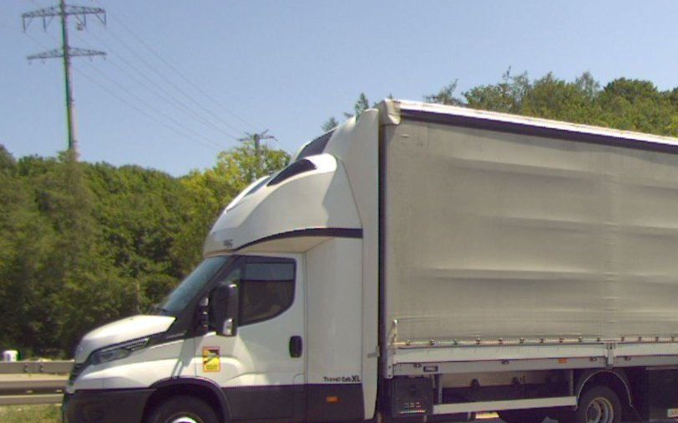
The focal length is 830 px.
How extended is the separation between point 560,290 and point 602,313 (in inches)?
27.7

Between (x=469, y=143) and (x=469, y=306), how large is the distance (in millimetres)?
1793

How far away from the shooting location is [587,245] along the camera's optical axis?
992 cm

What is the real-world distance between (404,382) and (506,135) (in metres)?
3.00

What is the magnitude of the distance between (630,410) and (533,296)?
2.26m

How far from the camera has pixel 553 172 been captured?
984cm

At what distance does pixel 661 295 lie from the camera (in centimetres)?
1025

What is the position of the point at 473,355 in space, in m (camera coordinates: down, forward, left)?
(1.57, 9.27, -1.52)

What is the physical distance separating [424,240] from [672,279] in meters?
3.61

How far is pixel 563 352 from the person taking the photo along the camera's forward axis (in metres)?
9.75

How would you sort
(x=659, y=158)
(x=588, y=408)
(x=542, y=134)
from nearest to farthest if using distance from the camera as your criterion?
(x=542, y=134) → (x=659, y=158) → (x=588, y=408)

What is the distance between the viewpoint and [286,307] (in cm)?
893

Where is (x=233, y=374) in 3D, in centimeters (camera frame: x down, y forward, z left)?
(161, 863, 107)

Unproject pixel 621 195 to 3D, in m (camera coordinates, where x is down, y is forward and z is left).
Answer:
(-0.23, 10.14, -3.56)

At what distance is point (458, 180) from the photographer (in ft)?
30.9

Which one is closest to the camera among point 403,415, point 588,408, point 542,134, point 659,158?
point 403,415

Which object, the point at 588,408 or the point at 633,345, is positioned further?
the point at 588,408

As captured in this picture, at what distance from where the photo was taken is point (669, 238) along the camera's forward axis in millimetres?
10398

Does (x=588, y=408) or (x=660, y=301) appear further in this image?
(x=588, y=408)

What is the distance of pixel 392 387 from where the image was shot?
360 inches

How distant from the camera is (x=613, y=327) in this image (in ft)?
32.6

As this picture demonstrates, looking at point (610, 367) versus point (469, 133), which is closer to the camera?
point (469, 133)

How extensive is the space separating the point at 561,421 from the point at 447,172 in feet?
13.9
